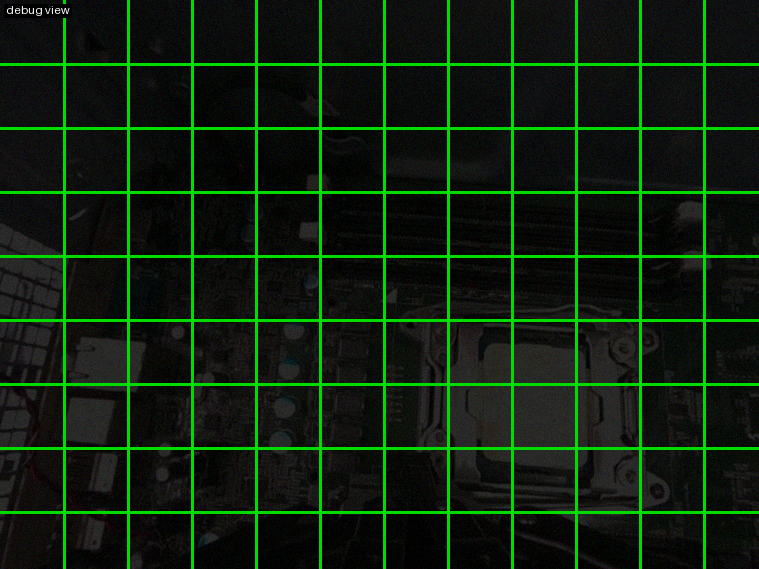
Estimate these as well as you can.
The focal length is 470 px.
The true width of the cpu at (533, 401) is 4.4 centimetres.
